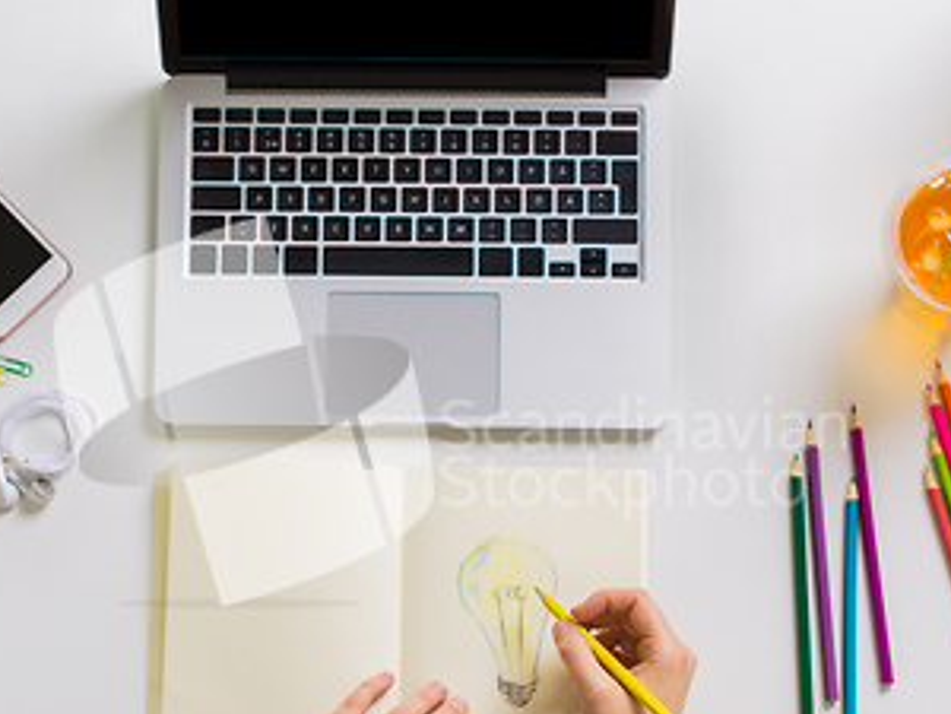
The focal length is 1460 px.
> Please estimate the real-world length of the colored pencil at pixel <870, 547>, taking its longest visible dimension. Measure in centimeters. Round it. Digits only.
17
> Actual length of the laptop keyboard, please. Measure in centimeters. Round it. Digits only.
28
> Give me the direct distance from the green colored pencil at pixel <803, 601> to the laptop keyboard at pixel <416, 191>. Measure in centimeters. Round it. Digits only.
35
